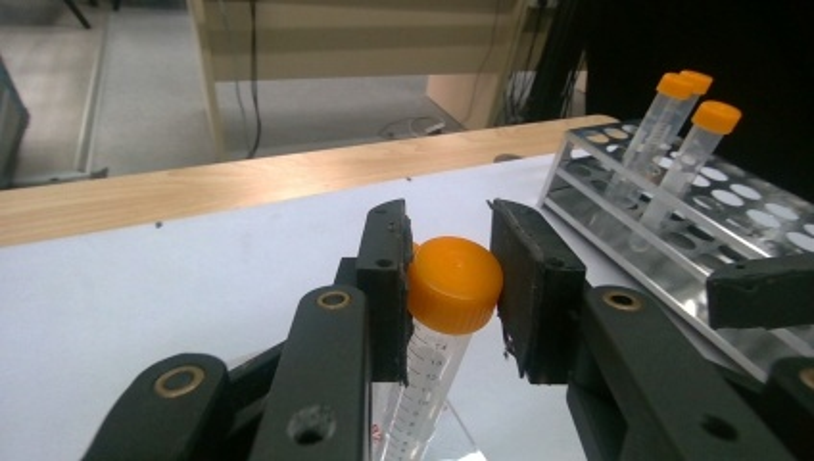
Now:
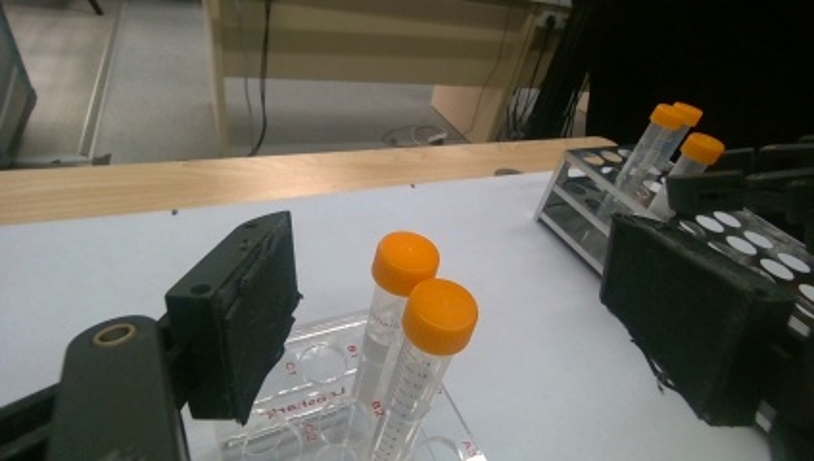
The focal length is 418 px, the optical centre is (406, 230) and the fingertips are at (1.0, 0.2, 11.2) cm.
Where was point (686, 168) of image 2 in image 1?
[699, 139]
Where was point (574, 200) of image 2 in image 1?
[580, 182]
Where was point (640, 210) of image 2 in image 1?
[651, 188]
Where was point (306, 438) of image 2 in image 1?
out of view
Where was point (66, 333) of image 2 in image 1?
[44, 364]
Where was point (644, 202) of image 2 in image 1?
[654, 180]
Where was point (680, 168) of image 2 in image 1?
[693, 140]
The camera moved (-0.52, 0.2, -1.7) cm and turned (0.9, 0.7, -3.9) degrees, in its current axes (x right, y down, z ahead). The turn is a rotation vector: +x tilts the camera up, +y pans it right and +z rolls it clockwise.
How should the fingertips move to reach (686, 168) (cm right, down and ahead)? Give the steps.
In image 1: (699, 139)
Lens distortion: small
Corrected for the turn = (699, 139) rotated by (-0.9, -0.7, 3.9) degrees = (696, 166)
Shift in x = 696 - 686 = 10 px
Pixels from centre = 696 - 406 = 290 px
Depth = (focal length * move right - pixels from centre * move ahead) / shift = (418 * (-0.52) - 290 * (-1.7)) / 10 = (-217.36 - (-493)) / 10 = 275.64 / 10 = 27.6 cm
Right of the camera ≈ 18.7 cm
Down from the camera ≈ -4.2 cm
From the fingertips = (right, down, depth) - fingertips = (18.7, -4.2, 27.6) - (1.0, 0.2, 11.2) = (17.7, -4.4, 16.4) cm
Between the fingers? no
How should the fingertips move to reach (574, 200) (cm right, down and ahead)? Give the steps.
In image 1: (580, 182)
Lens distortion: small
Corrected for the turn = (580, 182) rotated by (-0.9, -0.7, 3.9) degrees = (576, 201)
Shift in x = 576 - 574 = 2 px, too small to triangulate
Depth ≈ 34.4 cm
Right of the camera = (x - centre x) * depth / focal length = (574 - 406) * 34.4 / 418 = 13.8 cm
Down from the camera = (y - centre y) * depth / focal length = (200 - 230) * 34.4 / 418 = -2.5 cm
From the fingertips = (right, down, depth) - fingertips = (13.8, -2.5, 34.4) - (1.0, 0.2, 11.2) = (12.8, -2.7, 23.2) cm
Between the fingers? no
